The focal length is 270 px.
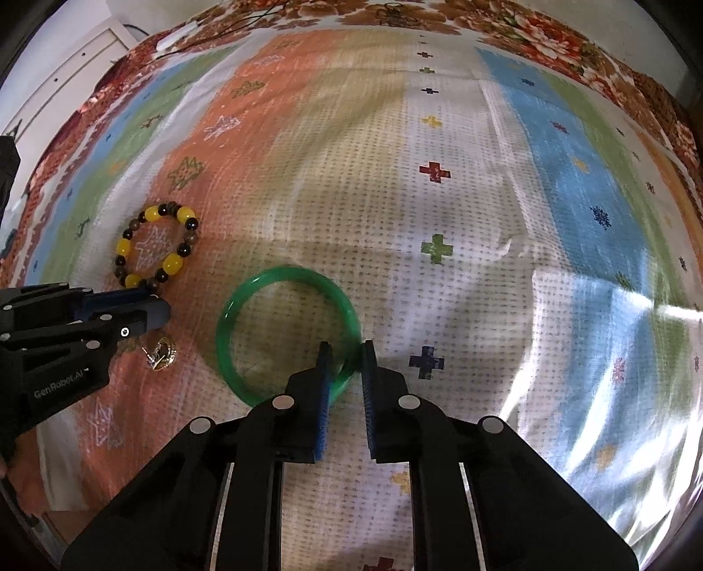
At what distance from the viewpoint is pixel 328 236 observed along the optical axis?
5.57 inches

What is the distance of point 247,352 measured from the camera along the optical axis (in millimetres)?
124

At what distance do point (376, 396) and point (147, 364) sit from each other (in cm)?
13.7

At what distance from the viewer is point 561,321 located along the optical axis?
11.1 centimetres

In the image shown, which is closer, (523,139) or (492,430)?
(492,430)

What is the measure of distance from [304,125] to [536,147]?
191 mm

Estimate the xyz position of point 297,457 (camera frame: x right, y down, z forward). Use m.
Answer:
(-0.014, 0.045, 0.061)

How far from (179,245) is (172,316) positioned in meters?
0.046

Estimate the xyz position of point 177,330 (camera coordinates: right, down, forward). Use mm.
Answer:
(-100, 25, 133)

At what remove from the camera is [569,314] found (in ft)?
0.365

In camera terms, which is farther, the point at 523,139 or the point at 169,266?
the point at 523,139

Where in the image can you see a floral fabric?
(527, 21)

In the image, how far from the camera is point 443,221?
13.8cm

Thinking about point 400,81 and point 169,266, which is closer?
point 169,266

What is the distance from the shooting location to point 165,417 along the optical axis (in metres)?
0.113

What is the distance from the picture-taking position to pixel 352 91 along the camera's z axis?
0.645ft

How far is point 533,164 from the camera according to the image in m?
0.154

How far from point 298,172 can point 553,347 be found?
0.181 metres
